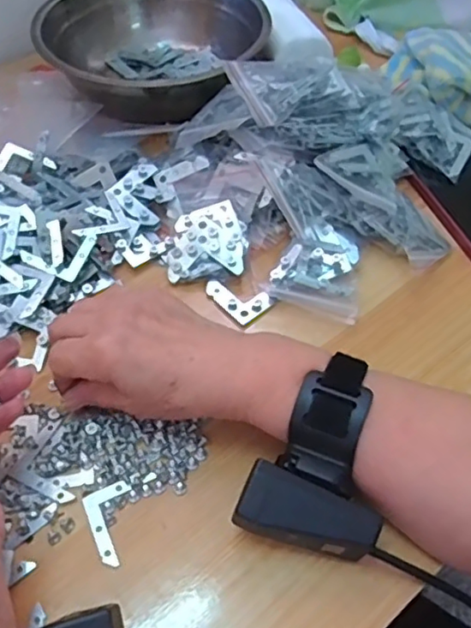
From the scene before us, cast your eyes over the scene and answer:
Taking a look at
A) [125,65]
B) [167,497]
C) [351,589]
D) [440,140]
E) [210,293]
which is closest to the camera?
[351,589]

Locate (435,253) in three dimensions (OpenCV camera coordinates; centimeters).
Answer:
(15.0, -4.6, 44.6)

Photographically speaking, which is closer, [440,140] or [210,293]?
[210,293]

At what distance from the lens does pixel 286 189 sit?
0.433 meters

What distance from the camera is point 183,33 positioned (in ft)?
2.103

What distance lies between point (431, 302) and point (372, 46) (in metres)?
0.340

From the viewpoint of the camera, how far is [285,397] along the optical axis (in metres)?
0.311

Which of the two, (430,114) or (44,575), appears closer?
(44,575)

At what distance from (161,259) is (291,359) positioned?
0.556ft

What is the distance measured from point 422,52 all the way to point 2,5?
425mm

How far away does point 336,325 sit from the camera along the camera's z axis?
0.409m

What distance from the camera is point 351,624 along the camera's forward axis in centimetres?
30.2

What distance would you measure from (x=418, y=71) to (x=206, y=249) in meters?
0.278

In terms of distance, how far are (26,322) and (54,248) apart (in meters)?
0.057

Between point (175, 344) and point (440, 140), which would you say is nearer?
point (175, 344)

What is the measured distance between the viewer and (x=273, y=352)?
31.8 centimetres

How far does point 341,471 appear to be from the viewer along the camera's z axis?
1.005 feet

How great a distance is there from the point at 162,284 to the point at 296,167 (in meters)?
0.137

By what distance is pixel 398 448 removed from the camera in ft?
0.977

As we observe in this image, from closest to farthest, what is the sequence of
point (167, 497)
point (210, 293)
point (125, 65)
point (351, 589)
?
point (351, 589) → point (167, 497) → point (210, 293) → point (125, 65)

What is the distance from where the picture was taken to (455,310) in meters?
0.424

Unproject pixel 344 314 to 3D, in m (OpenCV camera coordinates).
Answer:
(0.075, 0.001, 0.410)

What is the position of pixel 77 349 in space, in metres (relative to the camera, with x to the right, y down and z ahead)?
(-0.086, 0.020, 0.326)
